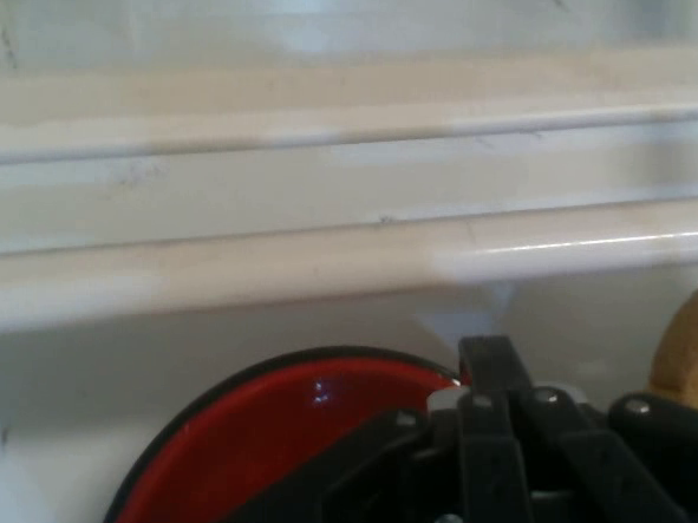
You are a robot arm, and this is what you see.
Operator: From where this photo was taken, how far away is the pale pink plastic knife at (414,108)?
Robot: This image doesn't seem to have a pale pink plastic knife in it.
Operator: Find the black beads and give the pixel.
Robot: I can't spot any black beads.
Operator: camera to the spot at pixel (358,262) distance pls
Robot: around 18.6 centimetres
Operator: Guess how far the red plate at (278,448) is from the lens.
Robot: around 24.9 centimetres
